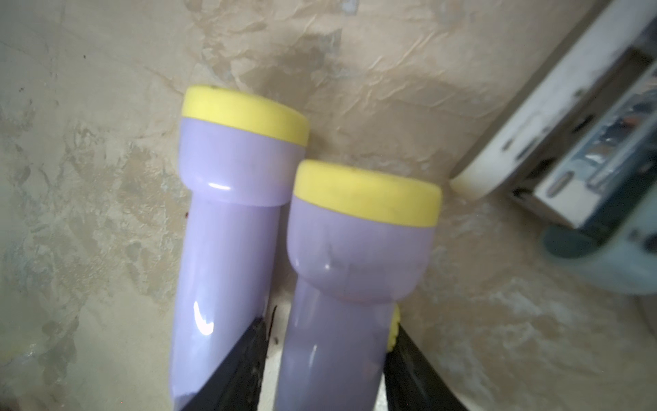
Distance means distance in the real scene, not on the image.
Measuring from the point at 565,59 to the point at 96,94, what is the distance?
245mm

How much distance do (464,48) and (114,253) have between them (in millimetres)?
227

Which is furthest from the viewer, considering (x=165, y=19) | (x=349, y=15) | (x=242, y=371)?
(x=165, y=19)

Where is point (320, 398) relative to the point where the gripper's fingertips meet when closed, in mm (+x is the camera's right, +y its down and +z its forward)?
(-2, 4, -26)

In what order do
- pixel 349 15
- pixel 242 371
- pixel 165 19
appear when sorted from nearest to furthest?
pixel 242 371, pixel 349 15, pixel 165 19

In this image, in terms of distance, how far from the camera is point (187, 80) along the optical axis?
13.3 centimetres

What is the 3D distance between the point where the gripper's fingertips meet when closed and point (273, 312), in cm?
3.6

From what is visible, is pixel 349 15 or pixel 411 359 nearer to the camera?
pixel 411 359

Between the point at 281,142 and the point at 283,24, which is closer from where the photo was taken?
the point at 281,142

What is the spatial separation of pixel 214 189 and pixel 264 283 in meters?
0.039

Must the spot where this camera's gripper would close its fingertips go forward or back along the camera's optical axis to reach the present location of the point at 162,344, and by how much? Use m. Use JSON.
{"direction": "forward", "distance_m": 0.050}

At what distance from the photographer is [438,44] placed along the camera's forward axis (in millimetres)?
90

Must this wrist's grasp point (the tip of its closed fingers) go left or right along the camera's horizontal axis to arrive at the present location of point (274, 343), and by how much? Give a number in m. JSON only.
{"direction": "left", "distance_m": 0.027}

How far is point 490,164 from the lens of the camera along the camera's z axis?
0.062 metres

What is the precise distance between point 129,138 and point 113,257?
3.04 inches

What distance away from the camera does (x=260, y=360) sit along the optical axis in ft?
0.286

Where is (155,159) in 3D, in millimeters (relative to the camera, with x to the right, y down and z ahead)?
(-105, -26, 143)

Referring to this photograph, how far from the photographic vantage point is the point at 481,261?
0.088 metres

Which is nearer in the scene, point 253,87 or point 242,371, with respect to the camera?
point 242,371

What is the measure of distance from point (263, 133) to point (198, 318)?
0.066 m

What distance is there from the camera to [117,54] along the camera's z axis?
15.2 centimetres

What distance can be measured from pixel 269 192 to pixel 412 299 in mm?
71

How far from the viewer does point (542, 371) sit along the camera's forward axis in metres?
0.082

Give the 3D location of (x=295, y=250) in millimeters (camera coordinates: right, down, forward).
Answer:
(-8, 13, 66)

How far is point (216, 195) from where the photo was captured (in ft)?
0.252

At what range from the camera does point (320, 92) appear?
0.107 metres

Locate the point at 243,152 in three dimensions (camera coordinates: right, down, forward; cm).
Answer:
(-2.6, -1.5, 7.3)
